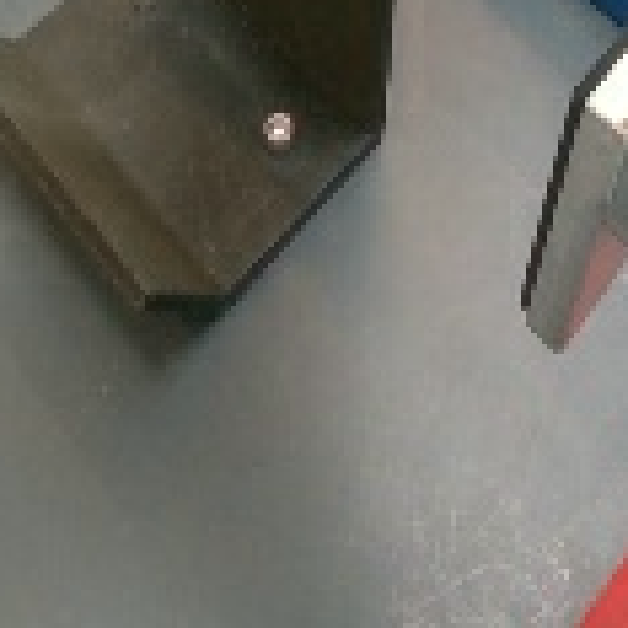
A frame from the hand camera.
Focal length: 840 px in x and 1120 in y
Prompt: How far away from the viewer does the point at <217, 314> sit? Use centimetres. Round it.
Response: ~28cm

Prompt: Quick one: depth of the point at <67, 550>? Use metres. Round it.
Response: ~0.25m

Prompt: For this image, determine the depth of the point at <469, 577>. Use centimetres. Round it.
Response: ~24cm

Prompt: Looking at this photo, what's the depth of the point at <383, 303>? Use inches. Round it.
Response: ~11in

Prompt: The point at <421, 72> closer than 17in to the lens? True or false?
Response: true

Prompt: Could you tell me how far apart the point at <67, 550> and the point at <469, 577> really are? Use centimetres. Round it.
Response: ~12cm

